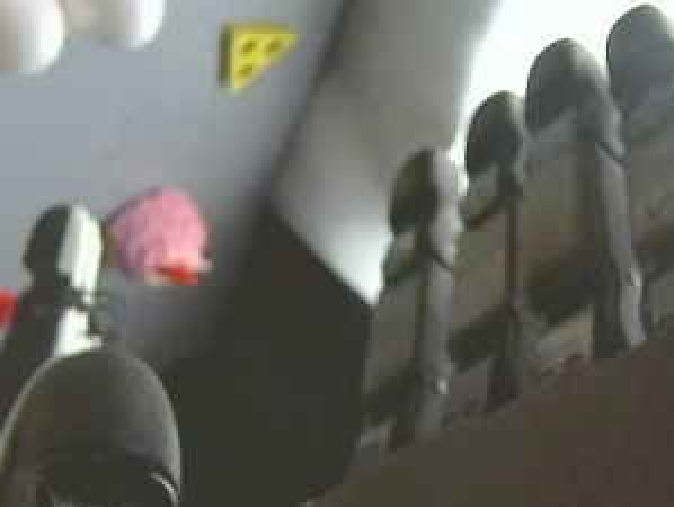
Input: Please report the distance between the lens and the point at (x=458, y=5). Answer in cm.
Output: 38.9 centimetres
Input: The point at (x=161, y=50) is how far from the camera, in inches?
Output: 14.7 inches
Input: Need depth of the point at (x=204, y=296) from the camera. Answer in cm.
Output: 68.0 centimetres
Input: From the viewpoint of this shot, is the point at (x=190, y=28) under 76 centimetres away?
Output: yes
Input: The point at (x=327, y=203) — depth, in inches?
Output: 22.1 inches
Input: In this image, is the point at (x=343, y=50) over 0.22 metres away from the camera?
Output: yes
